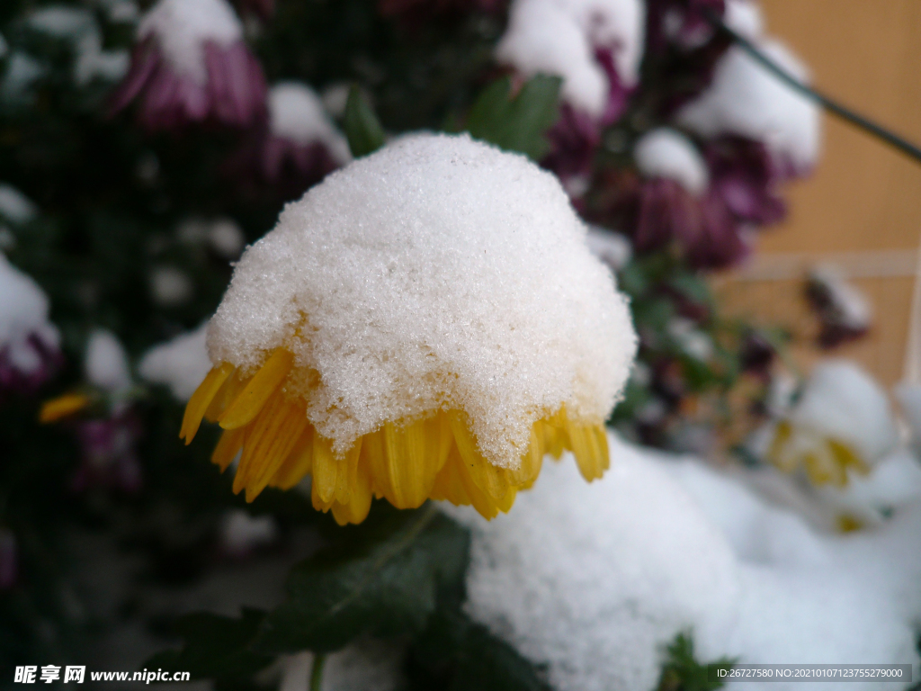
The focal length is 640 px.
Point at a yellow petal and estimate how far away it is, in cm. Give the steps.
Pixel: (259, 442)
Opposite edges: (236, 493), (280, 391)
Size in the image = √((280 − 236)² + (493 − 391)²) = 111 px
Physical size ≈ 1.3 cm
Distance = focal length × physical size / size in the image = 640 × 1.3 / 111 = 7.5 cm
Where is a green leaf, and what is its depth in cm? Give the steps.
Pixel: (371, 581)
Opposite edges: (254, 644), (465, 532)
Size in the image = √((465 − 254)² + (644 − 532)²) = 239 px
Physical size ≈ 3.7 cm
Distance = focal length × physical size / size in the image = 640 × 3.7 / 239 = 9.9 cm
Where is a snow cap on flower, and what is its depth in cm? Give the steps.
Pixel: (426, 322)
Opposite edges: (209, 330), (629, 315)
Size in the image = √((629 − 209)² + (330 − 315)²) = 420 px
Physical size ≈ 5.3 cm
Distance = focal length × physical size / size in the image = 640 × 5.3 / 420 = 8.1 cm
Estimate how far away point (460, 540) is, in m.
0.109
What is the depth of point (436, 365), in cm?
7.8
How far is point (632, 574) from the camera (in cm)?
10.8
